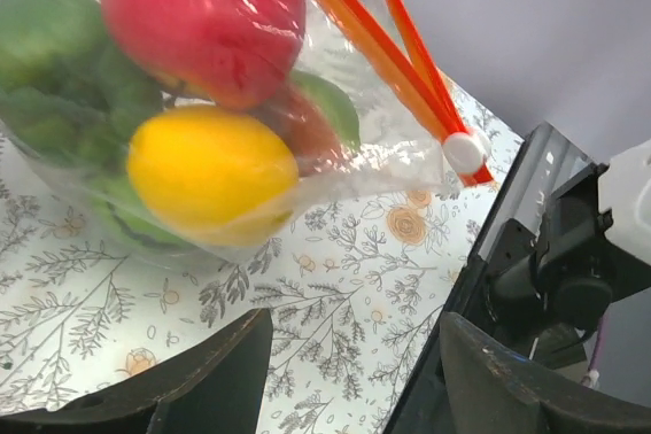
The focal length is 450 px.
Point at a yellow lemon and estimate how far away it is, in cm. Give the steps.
Pixel: (208, 165)
Edges: (129, 155), (282, 193)
Span in pixels = sqrt((282 - 129)^2 + (193 - 155)^2) = 158 px
Real span: about 7.0 cm
Distance = focal length * real span / span in pixels = 450 * 7.0 / 158 = 19.9 cm
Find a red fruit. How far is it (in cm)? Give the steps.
Pixel: (227, 43)
Edges: (122, 49), (300, 49)
Span in pixels = 300 - 122 = 178 px
Real span: about 7.2 cm
Distance = focal length * real span / span in pixels = 450 * 7.2 / 178 = 18.2 cm
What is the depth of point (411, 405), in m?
0.328
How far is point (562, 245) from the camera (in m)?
0.292
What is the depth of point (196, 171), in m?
0.196
